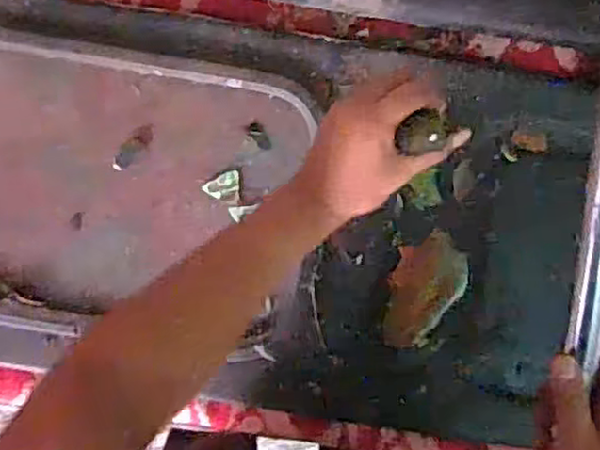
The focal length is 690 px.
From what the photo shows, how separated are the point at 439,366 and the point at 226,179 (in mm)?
272

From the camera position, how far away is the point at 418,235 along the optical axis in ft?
2.193

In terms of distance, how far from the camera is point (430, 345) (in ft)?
2.245

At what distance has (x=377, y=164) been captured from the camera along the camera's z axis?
48.4cm

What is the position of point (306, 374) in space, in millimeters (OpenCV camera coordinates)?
(4, 138, 670)

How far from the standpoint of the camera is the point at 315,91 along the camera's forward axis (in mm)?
650

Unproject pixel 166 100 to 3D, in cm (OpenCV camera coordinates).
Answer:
(-12.9, -12.0, 64.5)

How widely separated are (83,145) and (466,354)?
415 mm

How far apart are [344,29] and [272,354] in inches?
12.68

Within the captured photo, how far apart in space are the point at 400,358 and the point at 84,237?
1.055 feet

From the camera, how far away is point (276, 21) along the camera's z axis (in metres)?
0.669

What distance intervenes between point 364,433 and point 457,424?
3.52 inches

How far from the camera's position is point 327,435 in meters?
0.678

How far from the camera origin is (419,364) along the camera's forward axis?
685 millimetres

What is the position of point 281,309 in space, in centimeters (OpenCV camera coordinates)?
(-1.9, 7.7, 66.0)

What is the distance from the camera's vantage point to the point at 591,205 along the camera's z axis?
0.459 metres

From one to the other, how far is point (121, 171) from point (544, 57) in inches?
16.98

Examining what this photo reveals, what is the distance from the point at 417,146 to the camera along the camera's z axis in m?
0.465
